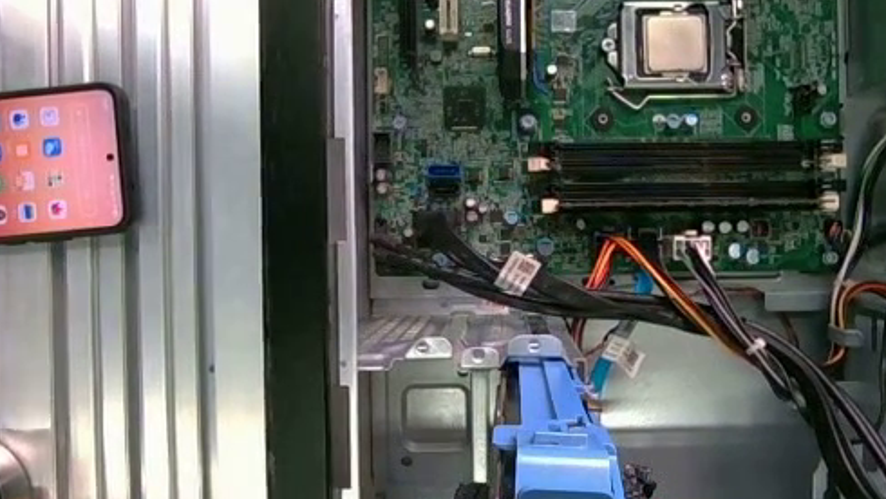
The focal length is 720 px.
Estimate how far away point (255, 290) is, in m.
0.386
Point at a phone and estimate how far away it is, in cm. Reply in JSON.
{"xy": [28, 163], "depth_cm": 37.3}
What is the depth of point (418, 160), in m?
0.368
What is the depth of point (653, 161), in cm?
36.5
